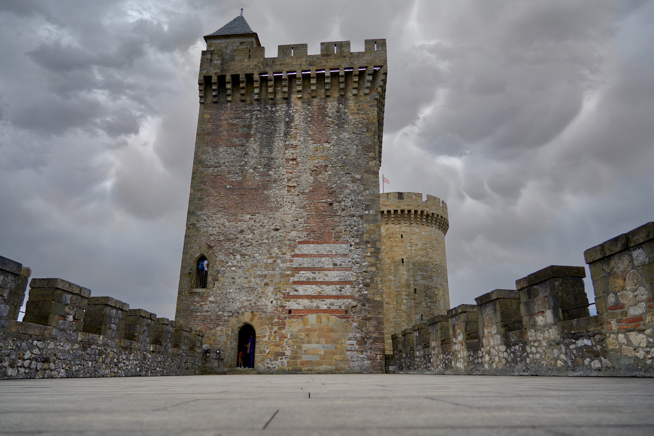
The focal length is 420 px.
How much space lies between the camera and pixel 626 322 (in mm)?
4566

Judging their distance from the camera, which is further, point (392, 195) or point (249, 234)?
point (392, 195)

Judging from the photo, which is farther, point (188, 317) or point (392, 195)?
point (392, 195)

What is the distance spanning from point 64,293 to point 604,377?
24.9 feet

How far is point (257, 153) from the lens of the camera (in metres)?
16.0

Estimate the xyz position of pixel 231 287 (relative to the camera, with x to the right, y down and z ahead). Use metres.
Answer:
(-3.29, 2.39, 14.55)

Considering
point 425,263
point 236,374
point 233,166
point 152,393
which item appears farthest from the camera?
point 425,263

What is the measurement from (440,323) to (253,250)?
24.2 feet

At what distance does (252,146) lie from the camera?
53.0ft

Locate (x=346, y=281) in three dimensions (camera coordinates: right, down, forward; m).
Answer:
(0.68, 2.14, 14.27)

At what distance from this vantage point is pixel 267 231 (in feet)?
49.5

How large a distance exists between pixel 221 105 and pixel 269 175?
3.76 meters

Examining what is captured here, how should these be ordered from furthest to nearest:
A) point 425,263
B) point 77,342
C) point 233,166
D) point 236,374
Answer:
point 425,263 → point 233,166 → point 236,374 → point 77,342

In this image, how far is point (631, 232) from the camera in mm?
4578

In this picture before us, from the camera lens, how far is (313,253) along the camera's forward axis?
14.7 metres

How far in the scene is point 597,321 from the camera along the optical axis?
16.4 ft

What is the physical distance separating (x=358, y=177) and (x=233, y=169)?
186 inches

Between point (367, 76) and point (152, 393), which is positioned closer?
point (152, 393)

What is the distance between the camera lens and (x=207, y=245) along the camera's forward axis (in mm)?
15078

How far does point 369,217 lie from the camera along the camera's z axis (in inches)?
588

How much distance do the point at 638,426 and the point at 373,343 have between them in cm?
1288

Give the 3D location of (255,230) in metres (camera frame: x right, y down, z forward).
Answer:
(-2.58, 0.44, 15.13)

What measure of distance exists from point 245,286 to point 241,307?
732 millimetres
